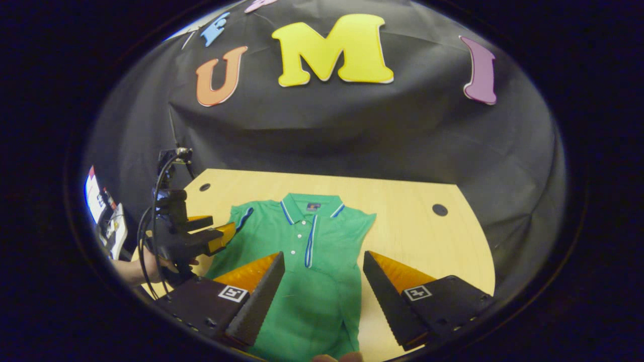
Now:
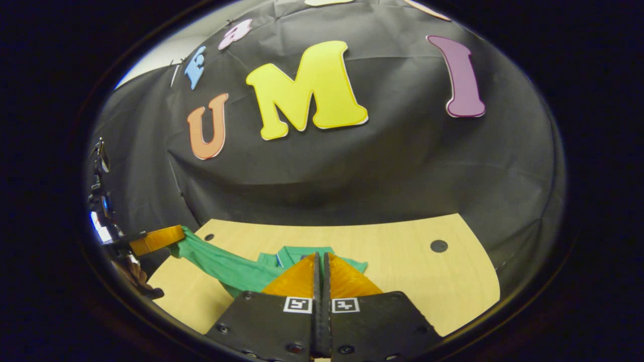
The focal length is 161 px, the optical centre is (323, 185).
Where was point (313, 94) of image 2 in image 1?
[342, 51]
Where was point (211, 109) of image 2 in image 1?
[225, 60]
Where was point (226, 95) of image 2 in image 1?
[245, 48]
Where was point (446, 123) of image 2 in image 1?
[461, 101]
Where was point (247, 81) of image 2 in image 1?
[273, 35]
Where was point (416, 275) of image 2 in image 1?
[420, 232]
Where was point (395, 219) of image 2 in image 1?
[398, 179]
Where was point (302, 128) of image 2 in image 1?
[325, 78]
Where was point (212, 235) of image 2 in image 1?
[208, 185]
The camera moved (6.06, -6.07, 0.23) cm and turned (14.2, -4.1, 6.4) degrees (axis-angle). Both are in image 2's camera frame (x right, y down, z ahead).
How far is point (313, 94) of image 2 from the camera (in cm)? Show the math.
Same point in image 1: (342, 51)
Lens distortion: too large to triangulate
Estimated depth ~ 36.2 cm
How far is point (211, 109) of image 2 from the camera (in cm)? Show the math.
Same point in image 1: (225, 60)
Lens distortion: too large to triangulate
Estimated depth ~ 47.5 cm
